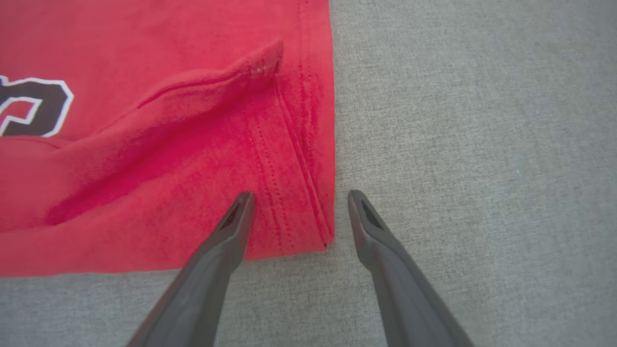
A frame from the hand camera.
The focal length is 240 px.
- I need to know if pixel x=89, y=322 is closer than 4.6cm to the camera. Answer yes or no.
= No.
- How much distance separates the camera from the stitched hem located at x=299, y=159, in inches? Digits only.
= 4.6
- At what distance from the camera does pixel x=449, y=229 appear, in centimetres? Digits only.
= 11.2
